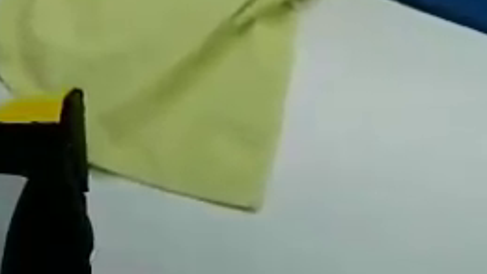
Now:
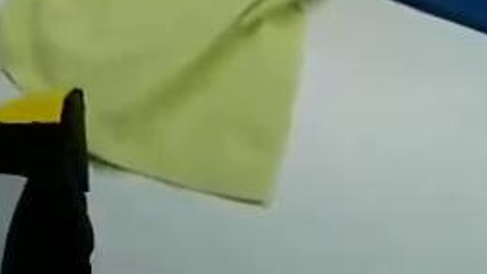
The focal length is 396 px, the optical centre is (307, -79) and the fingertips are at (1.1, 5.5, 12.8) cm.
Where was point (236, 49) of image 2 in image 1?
[228, 49]
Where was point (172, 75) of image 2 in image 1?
[164, 75]
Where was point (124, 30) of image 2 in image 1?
[114, 30]
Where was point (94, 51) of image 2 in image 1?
[84, 50]
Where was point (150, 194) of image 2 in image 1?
[142, 198]
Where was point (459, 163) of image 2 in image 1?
[456, 164]
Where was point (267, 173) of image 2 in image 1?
[258, 177]
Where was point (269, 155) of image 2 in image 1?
[260, 158]
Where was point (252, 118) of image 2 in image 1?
[244, 120]
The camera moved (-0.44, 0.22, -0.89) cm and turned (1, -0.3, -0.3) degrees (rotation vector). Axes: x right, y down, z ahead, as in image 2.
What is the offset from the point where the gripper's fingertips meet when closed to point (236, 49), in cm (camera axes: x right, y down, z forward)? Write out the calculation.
Match in image 1: (228, 49)
Lens distortion: small
Without the rotation = (228, 49) rotated by (-1, 0.3, 0.3) degrees = (229, 56)
Parallax in x = 229 − 236 = -7 px, too small to triangulate
Estimated depth ≈ 30.2 cm
Right of the camera ≈ -5.8 cm
Down from the camera ≈ 10.3 cm
From the fingertips = (right, down, depth) − fingertips = (-5.8, 10.3, 30.2) − (1.1, 5.5, 12.8) = (-6.9, 4.8, 17.4) cm
Would closing now pinch that exact spot? no
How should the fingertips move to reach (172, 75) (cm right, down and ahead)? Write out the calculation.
Match in image 1: (164, 75)
Lens distortion: too large to triangulate
Estimated depth ≈ 28.1 cm
Right of the camera ≈ -10.6 cm
Down from the camera ≈ 12.1 cm
From the fingertips = (right, down, depth) − fingertips = (-10.6, 12.1, 28.1) − (1.1, 5.5, 12.8) = (-11.7, 6.6, 15.3) cm
Would closing now pinch that exact spot? no
